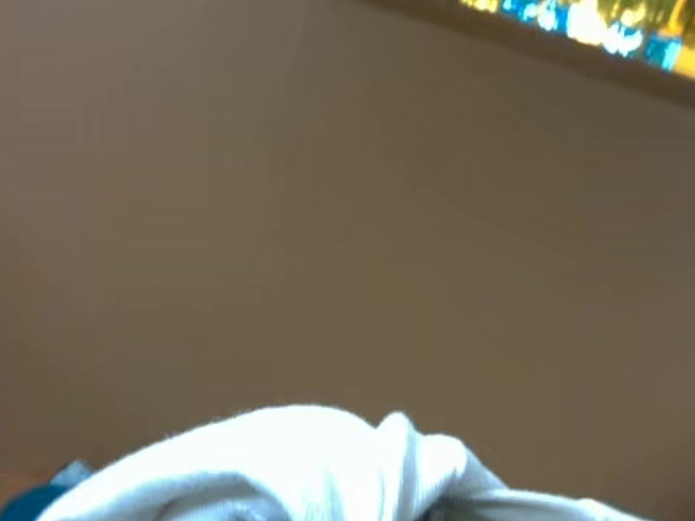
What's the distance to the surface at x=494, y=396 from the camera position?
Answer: 81.9 centimeters.
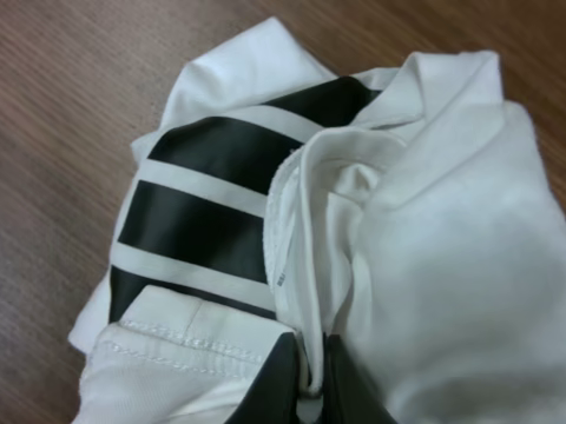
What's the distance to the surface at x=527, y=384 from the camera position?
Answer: 11.6 centimeters.
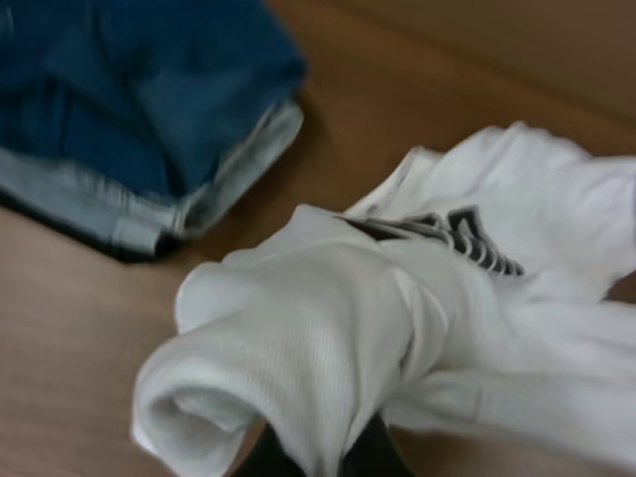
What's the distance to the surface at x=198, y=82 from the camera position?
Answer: 30.1 centimeters.
